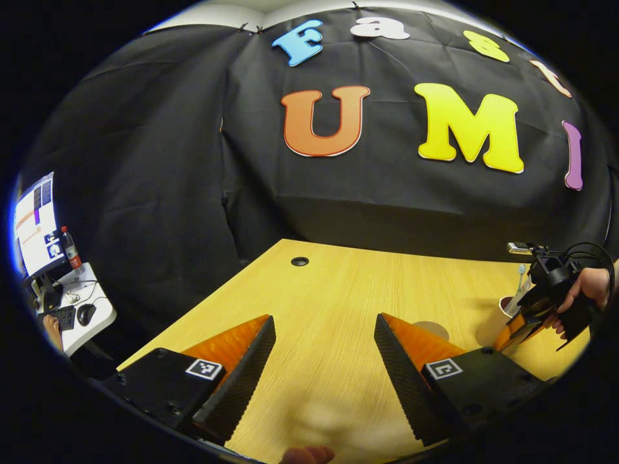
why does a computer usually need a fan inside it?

the fan moves hot air away so the parts don't overheat.

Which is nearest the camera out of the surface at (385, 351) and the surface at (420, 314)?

surface at (385, 351)

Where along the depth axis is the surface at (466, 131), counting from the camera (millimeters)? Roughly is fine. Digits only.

387

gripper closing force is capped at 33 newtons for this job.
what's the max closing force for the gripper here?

33 newtons

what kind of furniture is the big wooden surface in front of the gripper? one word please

table

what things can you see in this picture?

there's a wooden table, colorful letters on a black curtain, a cup, a second gripper held by a hand, and a white desk with a monitor, keyboard, mouse and bottle.

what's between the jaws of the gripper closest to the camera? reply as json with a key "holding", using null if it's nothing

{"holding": null}

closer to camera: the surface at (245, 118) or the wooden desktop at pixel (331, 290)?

wooden desktop at pixel (331, 290)

